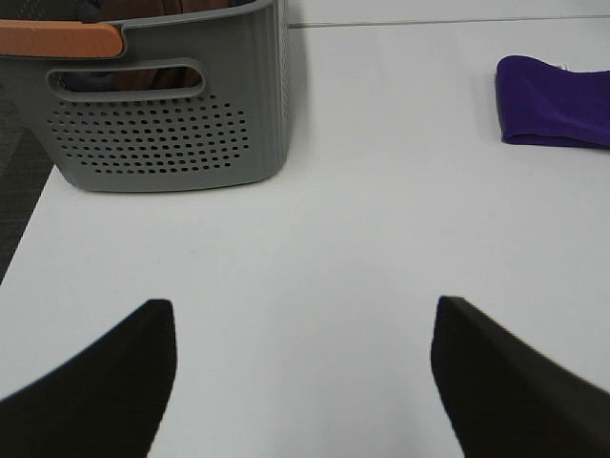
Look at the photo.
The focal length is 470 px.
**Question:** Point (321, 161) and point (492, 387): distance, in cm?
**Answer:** My estimate is 42.0 centimetres.

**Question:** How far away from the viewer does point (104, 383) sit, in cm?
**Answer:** Roughly 8.1 centimetres.

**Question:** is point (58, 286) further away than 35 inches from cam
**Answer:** no

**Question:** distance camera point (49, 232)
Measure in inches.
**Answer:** Roughly 17.7 inches.

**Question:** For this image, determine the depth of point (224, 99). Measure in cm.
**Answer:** It's 38.6 centimetres away.

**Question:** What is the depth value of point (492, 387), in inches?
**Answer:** The camera is 3.5 inches from point (492, 387).

